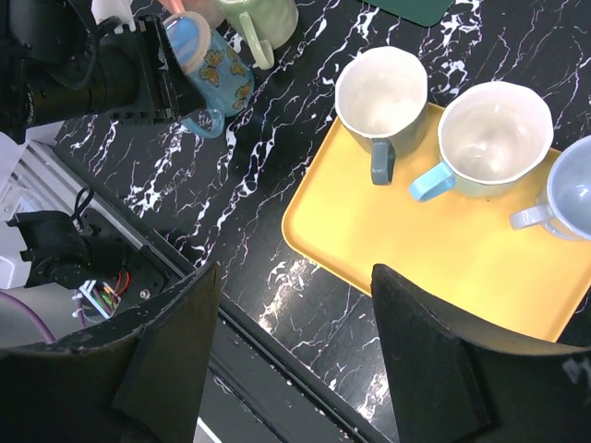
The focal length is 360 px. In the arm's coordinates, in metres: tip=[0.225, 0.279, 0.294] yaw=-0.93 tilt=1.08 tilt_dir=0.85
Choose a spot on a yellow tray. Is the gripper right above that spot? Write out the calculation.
Yellow tray: at (434, 268)
Spot straight below the gripper: (388, 282)
Gap right in the picture ≈ 0.049 m
Gap up in the picture ≈ 0.014 m
Picture right, in the arm's axes = (cos(yaw), sin(yaw)) = (cos(-0.93), sin(-0.93)) = (0.598, -0.802)
Picture up, in the arm's axes = (-sin(yaw), cos(yaw)) = (0.802, 0.598)
Move = gap right × picture right + gap up × picture up = 0.049 × (0.598, -0.802) + 0.014 × (0.802, 0.598) = (0.041, -0.031) m
Target = tip + move = (0.225, 0.279) + (0.041, -0.031) = (0.266, 0.248) m
Length of the move = √(0.041² + (-0.031)²) = 0.051 m
Lined up (within 0.02 m)? 0.051 ≥ 0.02, so no
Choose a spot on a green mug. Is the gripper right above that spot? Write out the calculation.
Green mug: at (263, 17)
Spot straight below the gripper: (388, 282)
Gap right in the picture ≈ -0.122 m
Gap up in the picture ≈ 0.318 m
Picture right, in the arm's axes = (cos(yaw), sin(yaw)) = (cos(-0.93), sin(-0.93)) = (0.598, -0.802)
Picture up, in the arm's axes = (-sin(yaw), cos(yaw)) = (0.802, 0.598)
Move = gap right × picture right + gap up × picture up = -0.122 × (0.598, -0.802) + 0.318 × (0.802, 0.598) = (0.182, 0.288) m
Target = tip + move = (0.225, 0.279) + (0.182, 0.288) = (0.407, 0.567) m
Length of the move = √(0.182² + 0.288²) = 0.341 m
Lined up (within 0.02 m)? 0.341 ≥ 0.02, so no
